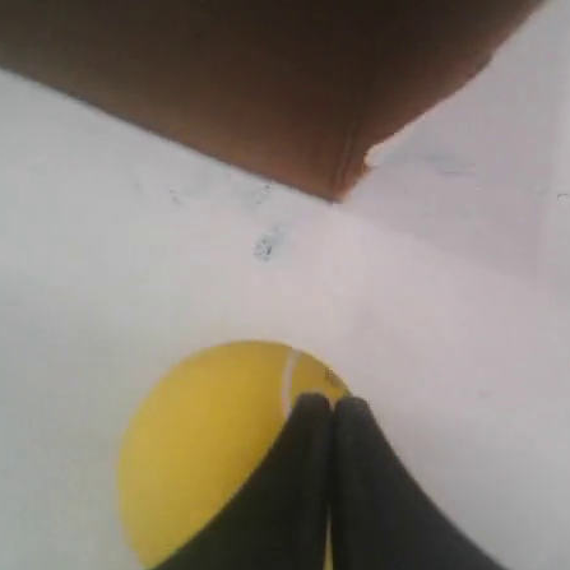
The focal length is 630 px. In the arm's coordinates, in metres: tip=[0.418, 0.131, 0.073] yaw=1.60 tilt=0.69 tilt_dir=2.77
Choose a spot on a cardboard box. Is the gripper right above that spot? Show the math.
Cardboard box: pixel (279, 88)
Spot straight below the gripper: (255, 446)
Error right in the image ~ 0.002 m
Error up in the image ~ 0.115 m
Image right, in the arm's axes = (cos(yaw), sin(yaw)) = (cos(1.60), sin(1.60)) = (-0.029, 1.000)
Image up, in the arm's axes = (-sin(yaw), cos(yaw)) = (-1.000, -0.029)
Move = error right * image right + error up * image up = 0.002 * (-0.029, 1.000) + 0.115 * (-1.000, -0.029) = (-0.115, -0.001) m
Goal = tip + move = (0.418, 0.131) + (-0.115, -0.001) = (0.303, 0.130) m
Distance to move = sqrt((-0.115)**2 + (-0.001)**2) = 0.115 m
Lined up (within 0.02 m)? 0.115 >= 0.02, so no
